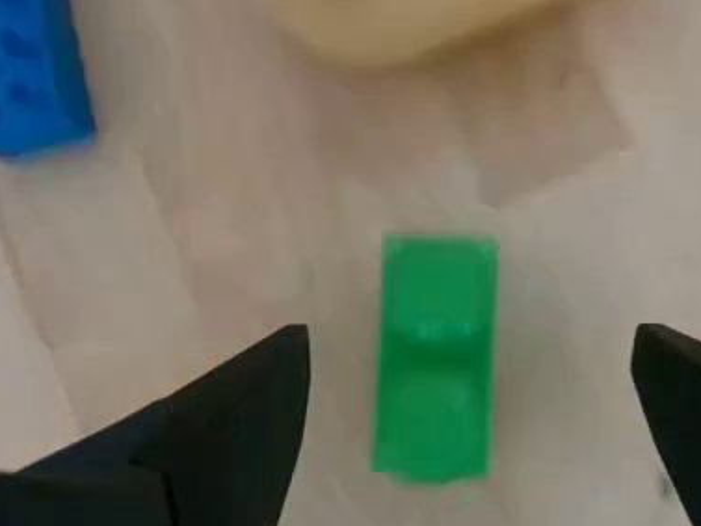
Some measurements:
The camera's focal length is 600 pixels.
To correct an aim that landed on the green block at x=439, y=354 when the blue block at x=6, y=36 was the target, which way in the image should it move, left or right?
Left
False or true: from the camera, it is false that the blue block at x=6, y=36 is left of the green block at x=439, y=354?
False
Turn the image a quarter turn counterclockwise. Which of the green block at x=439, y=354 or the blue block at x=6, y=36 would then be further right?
The green block
